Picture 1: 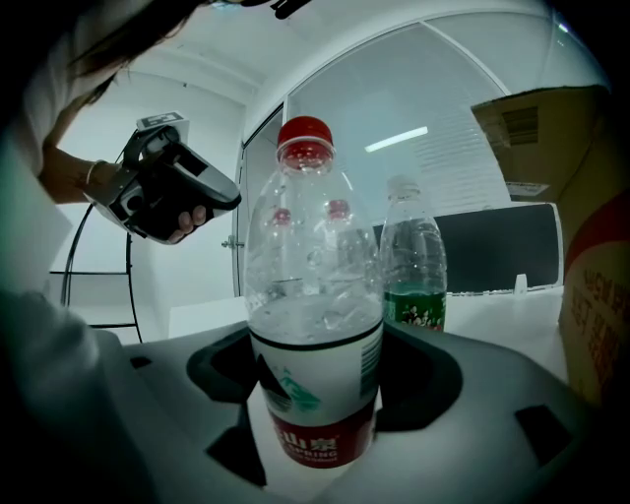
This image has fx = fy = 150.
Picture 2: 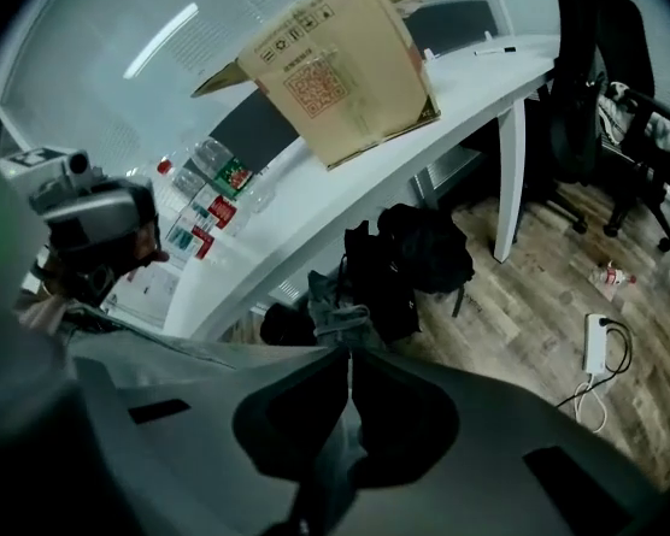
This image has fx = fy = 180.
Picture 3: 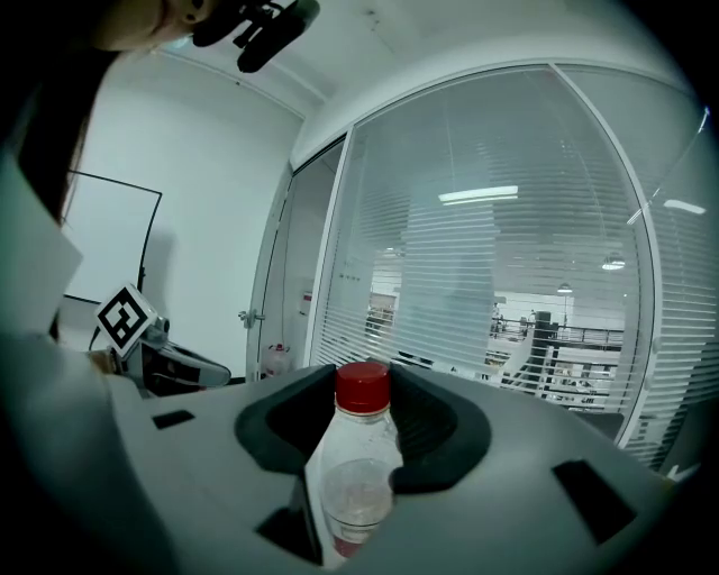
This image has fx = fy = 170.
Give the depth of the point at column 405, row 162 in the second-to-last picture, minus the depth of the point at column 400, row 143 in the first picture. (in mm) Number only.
-309
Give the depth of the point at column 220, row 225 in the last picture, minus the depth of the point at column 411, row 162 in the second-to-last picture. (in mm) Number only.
1151
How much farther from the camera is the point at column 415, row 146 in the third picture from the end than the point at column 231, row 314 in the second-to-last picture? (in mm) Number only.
172
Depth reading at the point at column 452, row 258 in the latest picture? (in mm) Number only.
512
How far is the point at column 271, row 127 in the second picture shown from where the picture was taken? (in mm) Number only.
565
